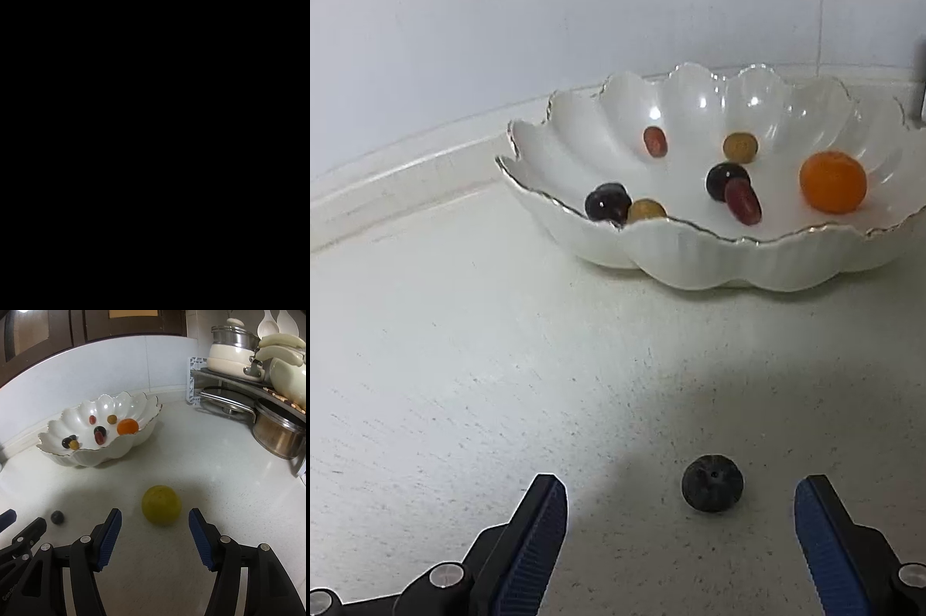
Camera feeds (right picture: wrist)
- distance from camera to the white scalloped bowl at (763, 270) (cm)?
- Roughly 20 centimetres from the viewpoint.
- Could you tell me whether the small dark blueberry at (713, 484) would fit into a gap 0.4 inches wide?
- No.
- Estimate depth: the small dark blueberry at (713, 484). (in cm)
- About 17 centimetres from the camera.
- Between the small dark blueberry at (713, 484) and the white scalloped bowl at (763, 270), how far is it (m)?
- I get 0.09 metres.
